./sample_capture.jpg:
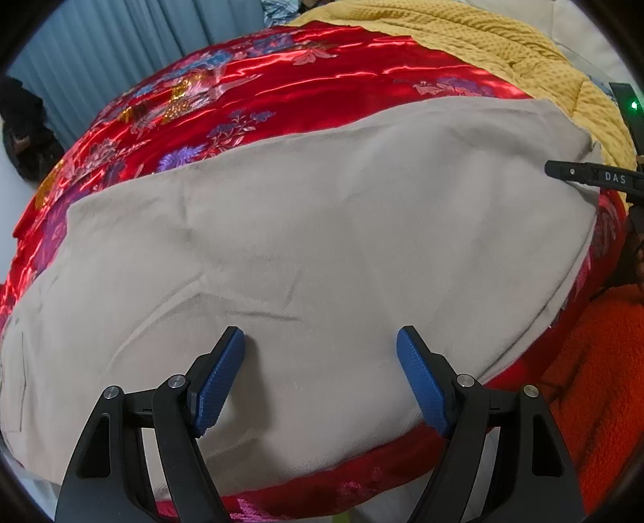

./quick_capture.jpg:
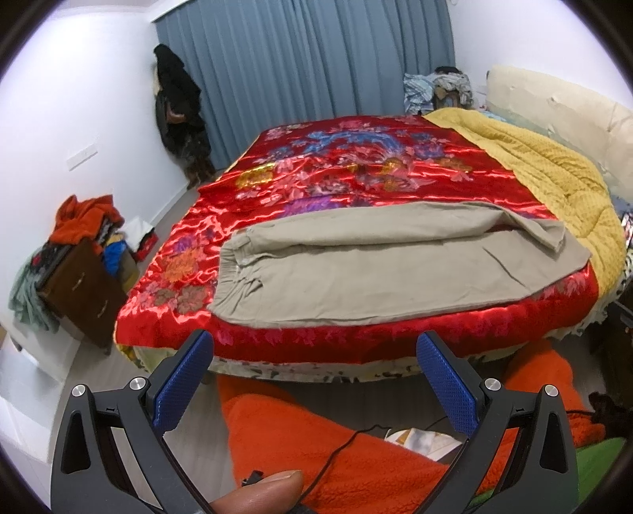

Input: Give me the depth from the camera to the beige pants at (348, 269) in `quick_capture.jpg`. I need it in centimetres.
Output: 46.2 centimeters from the camera.
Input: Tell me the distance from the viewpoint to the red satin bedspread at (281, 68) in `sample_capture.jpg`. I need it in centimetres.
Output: Close to 33.2 centimeters.
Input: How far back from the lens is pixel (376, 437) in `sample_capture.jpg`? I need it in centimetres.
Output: Looks like 8.5 centimeters.
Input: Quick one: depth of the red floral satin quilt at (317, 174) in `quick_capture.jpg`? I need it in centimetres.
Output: About 77.1 centimeters.
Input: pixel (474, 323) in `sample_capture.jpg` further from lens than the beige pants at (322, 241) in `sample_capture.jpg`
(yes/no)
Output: no
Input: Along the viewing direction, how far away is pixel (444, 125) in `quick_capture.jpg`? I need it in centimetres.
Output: Its depth is about 127.2 centimeters.
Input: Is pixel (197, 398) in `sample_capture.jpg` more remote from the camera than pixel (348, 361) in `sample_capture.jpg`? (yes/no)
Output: no
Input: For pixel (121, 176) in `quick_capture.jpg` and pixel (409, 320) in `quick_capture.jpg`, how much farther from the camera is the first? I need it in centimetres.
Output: About 116.0 centimeters further away.
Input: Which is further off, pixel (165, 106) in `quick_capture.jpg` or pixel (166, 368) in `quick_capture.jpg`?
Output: Pixel (165, 106) in `quick_capture.jpg` is farther.
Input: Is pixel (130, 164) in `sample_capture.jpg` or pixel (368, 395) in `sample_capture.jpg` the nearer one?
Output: That would be pixel (368, 395) in `sample_capture.jpg`.
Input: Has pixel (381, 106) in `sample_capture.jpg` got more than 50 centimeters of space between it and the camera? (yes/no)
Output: no
